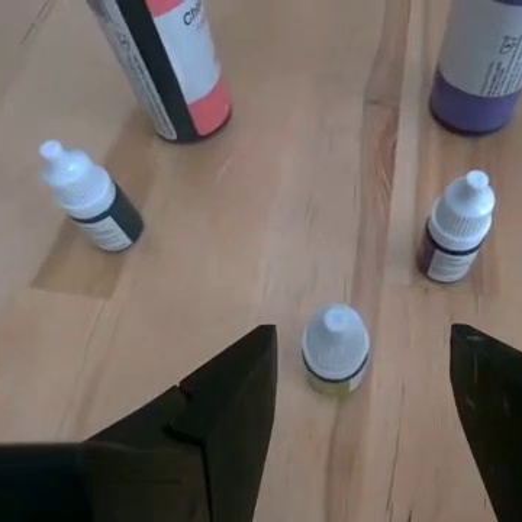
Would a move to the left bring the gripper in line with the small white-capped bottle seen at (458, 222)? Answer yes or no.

no

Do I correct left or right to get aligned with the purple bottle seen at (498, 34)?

right

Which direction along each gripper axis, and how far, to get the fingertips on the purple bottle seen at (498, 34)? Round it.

0.04 metres to the right, 0.07 metres up, 0.07 metres forward

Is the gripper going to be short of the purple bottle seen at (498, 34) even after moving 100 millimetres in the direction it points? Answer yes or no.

no

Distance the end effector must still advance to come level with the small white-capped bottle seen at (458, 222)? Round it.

0.03 metres

